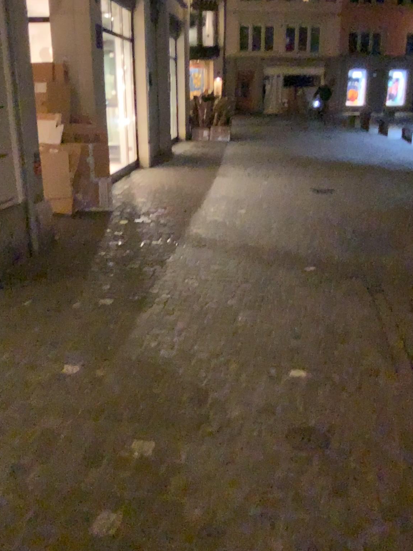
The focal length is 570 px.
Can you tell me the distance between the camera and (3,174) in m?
4.39

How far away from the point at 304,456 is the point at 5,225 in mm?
3140

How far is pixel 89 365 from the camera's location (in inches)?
119

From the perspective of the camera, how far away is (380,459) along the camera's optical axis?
2249mm

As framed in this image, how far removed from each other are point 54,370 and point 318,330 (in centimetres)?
161

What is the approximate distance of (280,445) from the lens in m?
2.33

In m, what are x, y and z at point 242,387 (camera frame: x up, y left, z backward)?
(-0.55, -0.18, -2.81)

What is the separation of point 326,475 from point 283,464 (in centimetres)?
17

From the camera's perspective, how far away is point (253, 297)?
406 cm

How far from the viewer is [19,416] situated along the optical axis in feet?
8.23

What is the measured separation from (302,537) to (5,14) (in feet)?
13.5

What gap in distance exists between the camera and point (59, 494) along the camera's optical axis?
2022 millimetres

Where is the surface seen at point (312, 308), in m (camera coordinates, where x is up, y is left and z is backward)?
(-0.23, -0.74, -3.90)

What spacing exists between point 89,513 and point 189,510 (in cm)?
34

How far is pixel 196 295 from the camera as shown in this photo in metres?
4.08

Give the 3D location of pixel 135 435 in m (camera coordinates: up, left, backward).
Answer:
(-0.67, 0.30, -2.39)

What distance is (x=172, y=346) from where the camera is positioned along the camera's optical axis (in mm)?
3267

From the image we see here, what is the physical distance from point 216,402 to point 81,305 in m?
1.54
